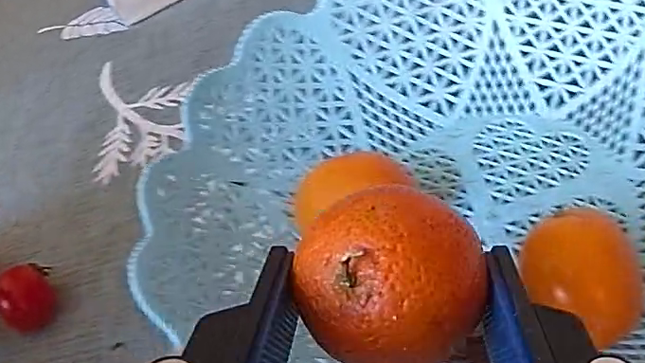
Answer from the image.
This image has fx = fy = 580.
Operator: Could you tell me the width of the fruit located at 387,273?
(A) 3.7 cm (B) 7.5 cm
Robot: A
Operator: I want to know how far the light blue lattice basket located at 545,72 is from the fruit located at 387,273.
(A) 15.2 cm (B) 31.9 cm
Robot: A
